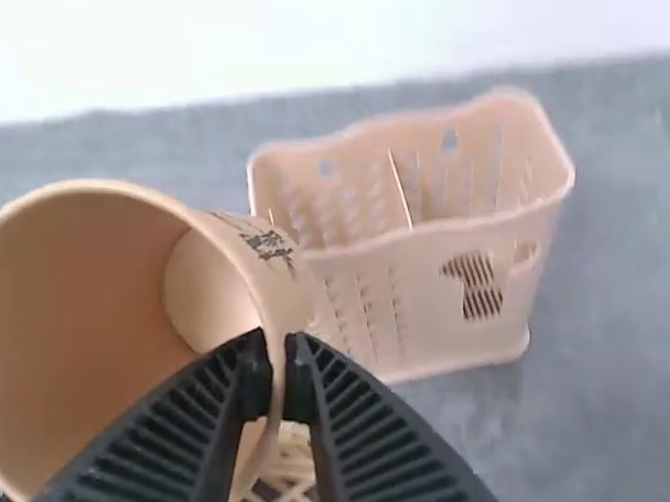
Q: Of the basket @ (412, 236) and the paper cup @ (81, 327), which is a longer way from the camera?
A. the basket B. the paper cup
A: A.
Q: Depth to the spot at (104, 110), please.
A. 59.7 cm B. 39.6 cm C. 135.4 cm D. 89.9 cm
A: A.
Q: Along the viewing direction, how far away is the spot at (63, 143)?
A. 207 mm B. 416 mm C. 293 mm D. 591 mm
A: D.
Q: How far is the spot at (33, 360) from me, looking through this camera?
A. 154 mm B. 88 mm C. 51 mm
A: A.
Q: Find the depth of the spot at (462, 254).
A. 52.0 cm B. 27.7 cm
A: B.
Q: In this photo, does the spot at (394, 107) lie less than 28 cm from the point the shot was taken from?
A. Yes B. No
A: B.
